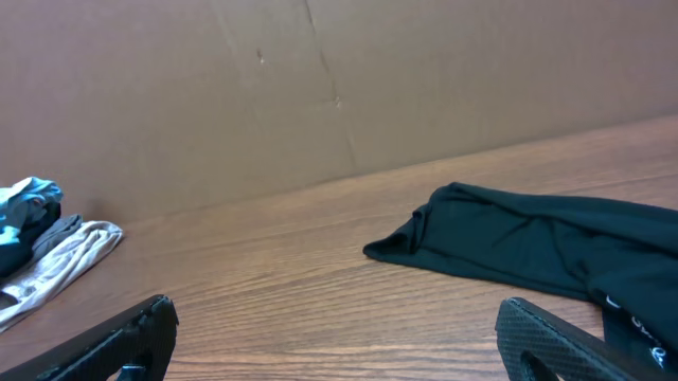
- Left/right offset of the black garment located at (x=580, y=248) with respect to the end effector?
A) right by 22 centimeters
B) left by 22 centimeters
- A
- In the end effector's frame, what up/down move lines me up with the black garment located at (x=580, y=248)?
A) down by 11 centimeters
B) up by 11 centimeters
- A
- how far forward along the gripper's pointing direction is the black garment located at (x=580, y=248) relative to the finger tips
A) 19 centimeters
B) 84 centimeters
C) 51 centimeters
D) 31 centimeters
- A
